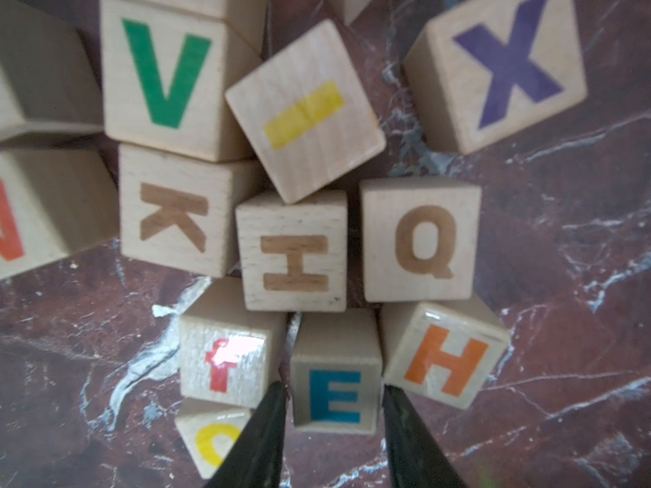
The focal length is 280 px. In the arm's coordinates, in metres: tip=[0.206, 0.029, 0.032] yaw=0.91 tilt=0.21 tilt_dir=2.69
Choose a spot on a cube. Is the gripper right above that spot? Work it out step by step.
Cube: pixel (300, 104)
Where the gripper would land: (335, 395)
Offset right in the picture ≈ -0.008 m
Offset up in the picture ≈ 0.085 m
Picture right, in the arm's axes = (cos(yaw), sin(yaw)) = (cos(0.91), sin(0.91)) = (0.614, 0.790)
Picture up, in the arm's axes = (-sin(yaw), cos(yaw)) = (-0.790, 0.614)
Move = offset right × picture right + offset up × picture up = -0.008 × (0.614, 0.790) + 0.085 × (-0.790, 0.614) = (-0.072, 0.046) m
Target = tip + move = (0.206, 0.029) + (-0.072, 0.046) = (0.134, 0.075) m
Length of the move = √((-0.072)² + 0.046²) = 0.085 m
Lined up (within 0.02 m)? 0.085 ≥ 0.02, so no
